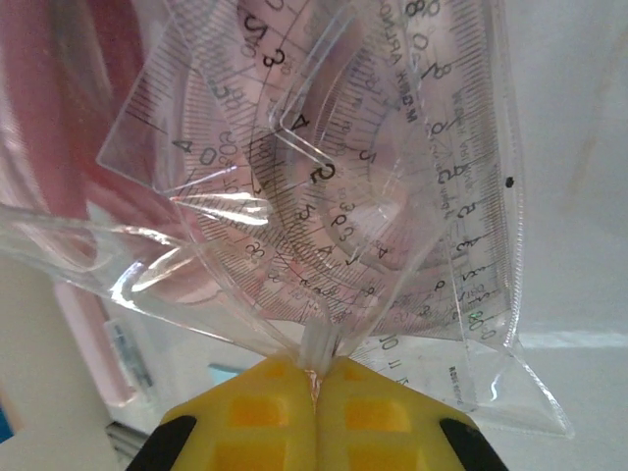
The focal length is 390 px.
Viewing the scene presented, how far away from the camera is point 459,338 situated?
0.565ft

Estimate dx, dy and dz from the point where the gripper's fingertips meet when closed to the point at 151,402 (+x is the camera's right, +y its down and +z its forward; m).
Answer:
(-0.225, 0.199, 0.439)

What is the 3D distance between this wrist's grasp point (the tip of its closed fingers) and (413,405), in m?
0.031

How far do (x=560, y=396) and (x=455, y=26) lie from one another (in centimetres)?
16.1

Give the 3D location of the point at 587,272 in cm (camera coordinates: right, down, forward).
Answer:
(10.7, 1.4, 14.9)

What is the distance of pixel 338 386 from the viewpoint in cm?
7.5

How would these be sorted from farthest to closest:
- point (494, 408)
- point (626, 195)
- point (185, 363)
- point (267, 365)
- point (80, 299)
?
point (80, 299)
point (185, 363)
point (494, 408)
point (626, 195)
point (267, 365)

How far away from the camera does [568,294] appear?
6.13 inches

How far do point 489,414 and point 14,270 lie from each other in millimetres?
817

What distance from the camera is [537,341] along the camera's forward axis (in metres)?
0.169

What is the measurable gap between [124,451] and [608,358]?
828mm

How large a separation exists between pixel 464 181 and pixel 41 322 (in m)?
0.824

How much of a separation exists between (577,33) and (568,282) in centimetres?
9.2

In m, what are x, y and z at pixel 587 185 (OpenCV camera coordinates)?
(0.101, -0.018, 0.140)

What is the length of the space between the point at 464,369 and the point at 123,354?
0.464 m

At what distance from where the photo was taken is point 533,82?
0.141 meters

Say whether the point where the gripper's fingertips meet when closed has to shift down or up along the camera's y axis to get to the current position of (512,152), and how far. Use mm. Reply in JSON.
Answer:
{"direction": "up", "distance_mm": 66}

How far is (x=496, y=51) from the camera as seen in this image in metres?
0.139

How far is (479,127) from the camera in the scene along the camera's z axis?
0.143m

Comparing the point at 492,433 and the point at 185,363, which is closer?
the point at 492,433

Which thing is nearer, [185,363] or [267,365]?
[267,365]

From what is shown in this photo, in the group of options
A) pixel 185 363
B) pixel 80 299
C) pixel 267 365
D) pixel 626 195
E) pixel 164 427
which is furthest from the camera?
pixel 80 299

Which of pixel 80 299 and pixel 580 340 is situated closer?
pixel 580 340

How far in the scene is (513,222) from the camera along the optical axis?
15.6 centimetres

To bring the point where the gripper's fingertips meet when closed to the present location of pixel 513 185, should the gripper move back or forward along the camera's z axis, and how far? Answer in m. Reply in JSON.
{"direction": "forward", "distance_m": 0.059}

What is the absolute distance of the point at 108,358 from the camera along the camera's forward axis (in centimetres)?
53.7

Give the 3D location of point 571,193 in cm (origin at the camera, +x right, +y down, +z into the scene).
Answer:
(9.8, -1.6, 14.4)
